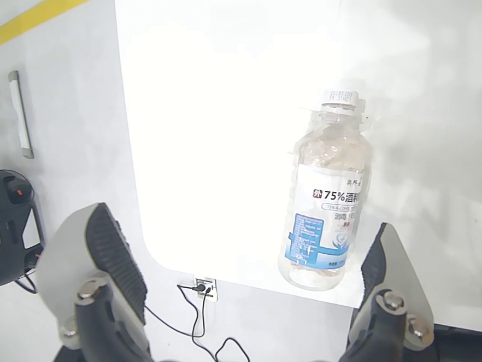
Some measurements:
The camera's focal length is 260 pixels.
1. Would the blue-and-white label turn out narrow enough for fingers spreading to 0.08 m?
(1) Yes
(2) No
1
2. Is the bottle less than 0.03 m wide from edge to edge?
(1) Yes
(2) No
2
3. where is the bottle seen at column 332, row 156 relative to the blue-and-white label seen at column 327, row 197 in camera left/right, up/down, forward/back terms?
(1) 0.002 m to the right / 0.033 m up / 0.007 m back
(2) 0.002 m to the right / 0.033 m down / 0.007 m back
1
